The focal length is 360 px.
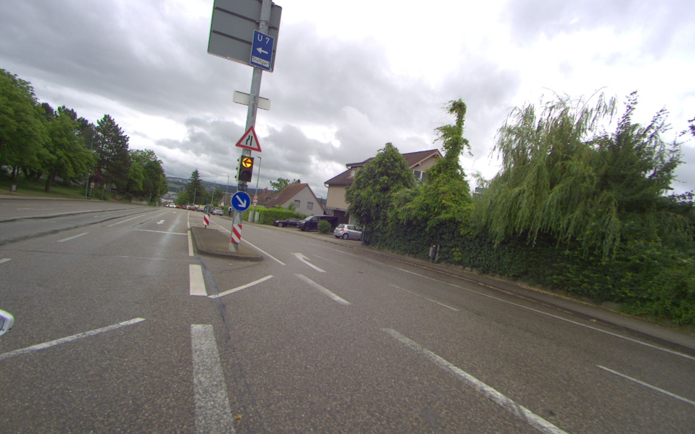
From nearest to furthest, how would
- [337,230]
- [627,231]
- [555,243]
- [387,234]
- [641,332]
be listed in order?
1. [641,332]
2. [627,231]
3. [555,243]
4. [387,234]
5. [337,230]

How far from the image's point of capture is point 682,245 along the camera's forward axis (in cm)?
1073

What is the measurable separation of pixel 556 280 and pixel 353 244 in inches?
706

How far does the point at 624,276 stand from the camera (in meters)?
11.3

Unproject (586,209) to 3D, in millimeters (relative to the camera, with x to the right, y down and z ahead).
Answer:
(8136, -560, 12234)

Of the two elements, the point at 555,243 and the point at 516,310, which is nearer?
the point at 516,310

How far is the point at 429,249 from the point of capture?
69.7 feet

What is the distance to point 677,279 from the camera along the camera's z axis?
32.3 feet

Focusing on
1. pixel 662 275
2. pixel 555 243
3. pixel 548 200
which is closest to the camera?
pixel 662 275

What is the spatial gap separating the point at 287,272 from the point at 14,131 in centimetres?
3440

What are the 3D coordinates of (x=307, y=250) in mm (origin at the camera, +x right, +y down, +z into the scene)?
(-2093, 1160, 17762)

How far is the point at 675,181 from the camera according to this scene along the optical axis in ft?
37.9

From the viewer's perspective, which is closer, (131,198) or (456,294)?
(456,294)

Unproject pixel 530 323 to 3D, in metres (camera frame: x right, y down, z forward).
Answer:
(4.02, 2.06, 7.93)

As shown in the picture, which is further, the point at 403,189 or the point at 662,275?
the point at 403,189

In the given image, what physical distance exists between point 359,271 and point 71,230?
10278mm

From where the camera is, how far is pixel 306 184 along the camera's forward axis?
5764 centimetres

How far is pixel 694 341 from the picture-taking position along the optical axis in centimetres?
834

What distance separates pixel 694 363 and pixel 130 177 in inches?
3431

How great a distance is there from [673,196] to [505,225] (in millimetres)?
5264

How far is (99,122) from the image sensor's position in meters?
66.0

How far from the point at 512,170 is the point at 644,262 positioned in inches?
205

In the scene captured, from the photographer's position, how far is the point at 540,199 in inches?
520
